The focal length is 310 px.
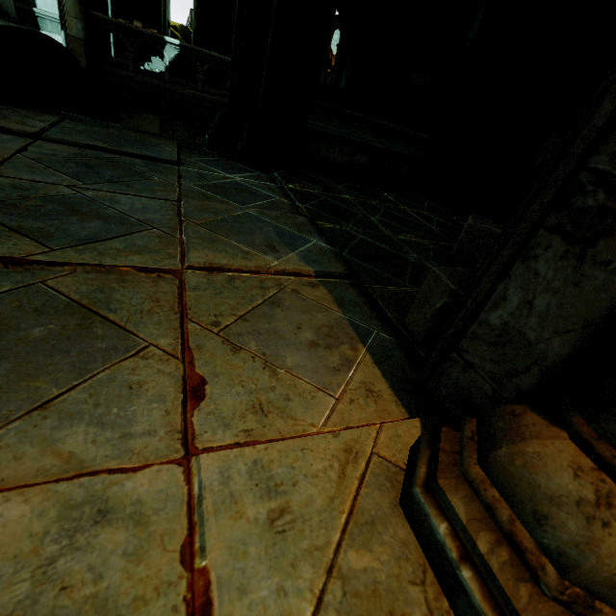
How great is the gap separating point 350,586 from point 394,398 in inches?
23.8

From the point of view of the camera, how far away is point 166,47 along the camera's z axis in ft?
32.1

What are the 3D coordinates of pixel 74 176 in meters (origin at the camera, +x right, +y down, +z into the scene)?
(-1.51, -0.85, 1.99)

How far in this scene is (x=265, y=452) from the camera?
0.80 metres

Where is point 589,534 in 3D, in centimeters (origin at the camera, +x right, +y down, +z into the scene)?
(46, 37, 50)

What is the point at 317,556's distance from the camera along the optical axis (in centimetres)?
65

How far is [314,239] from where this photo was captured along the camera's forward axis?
2.09m

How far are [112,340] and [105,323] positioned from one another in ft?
0.30

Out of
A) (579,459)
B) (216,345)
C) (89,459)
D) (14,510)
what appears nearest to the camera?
(579,459)

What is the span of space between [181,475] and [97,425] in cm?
27

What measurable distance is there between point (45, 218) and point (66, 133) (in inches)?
65.1

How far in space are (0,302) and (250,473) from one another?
1.05 m

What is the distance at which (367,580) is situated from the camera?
639 mm

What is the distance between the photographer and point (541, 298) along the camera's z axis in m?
0.80

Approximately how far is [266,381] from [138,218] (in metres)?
1.32

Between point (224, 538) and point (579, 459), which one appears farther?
point (224, 538)

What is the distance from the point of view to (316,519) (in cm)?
71

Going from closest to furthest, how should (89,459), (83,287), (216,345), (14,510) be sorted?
(14,510) → (89,459) → (216,345) → (83,287)

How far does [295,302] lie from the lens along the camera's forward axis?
1.48 m

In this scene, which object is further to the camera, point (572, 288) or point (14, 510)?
point (572, 288)

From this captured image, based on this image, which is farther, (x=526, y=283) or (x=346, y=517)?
(x=526, y=283)

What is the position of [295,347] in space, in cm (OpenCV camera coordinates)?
(-5, 16, 122)

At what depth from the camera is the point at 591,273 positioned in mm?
712
